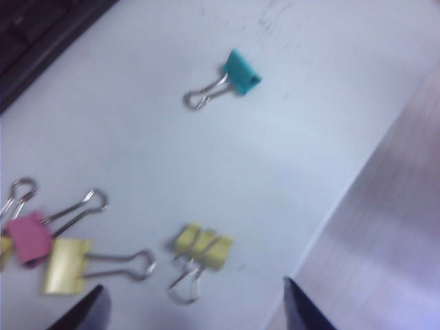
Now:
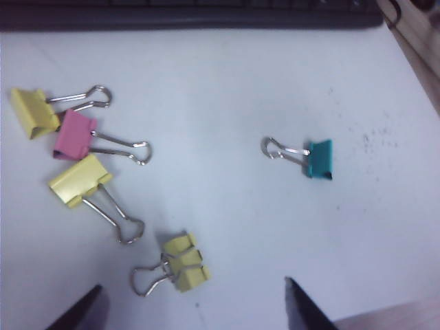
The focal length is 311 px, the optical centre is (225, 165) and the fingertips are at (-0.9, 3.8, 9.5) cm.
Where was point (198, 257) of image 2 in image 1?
[210, 235]
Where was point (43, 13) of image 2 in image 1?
out of view
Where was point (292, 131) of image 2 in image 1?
[199, 70]
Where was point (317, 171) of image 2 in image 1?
[245, 83]
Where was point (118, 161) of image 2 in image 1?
[83, 223]
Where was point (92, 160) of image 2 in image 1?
[62, 242]
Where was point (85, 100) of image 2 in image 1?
[15, 202]
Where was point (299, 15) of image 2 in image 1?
out of view
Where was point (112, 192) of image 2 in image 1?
[100, 251]
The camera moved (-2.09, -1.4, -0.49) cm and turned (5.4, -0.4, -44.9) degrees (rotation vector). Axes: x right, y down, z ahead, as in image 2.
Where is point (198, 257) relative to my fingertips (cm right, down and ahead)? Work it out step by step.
Match in image 1: (210, 235)
Lens distortion: small
Without the rotation = (210, 235) rotated by (-5.4, 0.4, 44.9) degrees = (155, 232)
Parallax in x = 155 - 198 = -43 px
Pixels from centre = 155 - 225 = -70 px
Depth = (focal length * move right - pixels from centre * move ahead) / parallax = (311 * (-2.09) - (-70) * (-0.49)) / (-43) = (-649.99 - 34.3) / (-43) = -684.29 / (-43) = 15.9 cm
Right of the camera = (x - centre x) * depth / focal length = (198 - 225) * 15.9 / 311 = -1.4 cm
Down from the camera = (y - centre y) * depth / focal length = (257 - 165) * 15.9 / 311 = 4.7 cm
From the fingertips = (right, down, depth) - fingertips = (-1.4, 4.7, 15.9) - (-0.9, 3.8, 9.5) = (-0.5, 0.9, 6.4) cm
Between the fingers? no
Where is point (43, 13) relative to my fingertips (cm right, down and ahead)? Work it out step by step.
Match in image 1: out of view, so can't triangulate
Depth by eye ~ 17.6 cm
Right of the camera = (x - centre x) * depth / focal length = (43 - 225) * 17.6 / 311 = -10.3 cm
Down from the camera = (y - centre y) * depth / focal length = (13 - 165) * 17.6 / 311 = -8.6 cm
From the fingertips = (right, down, depth) - fingertips = (-10.3, -8.6, 17.6) - (-0.9, 3.8, 9.5) = (-9.4, -12.4, 8.1) cm
Between the fingers? no
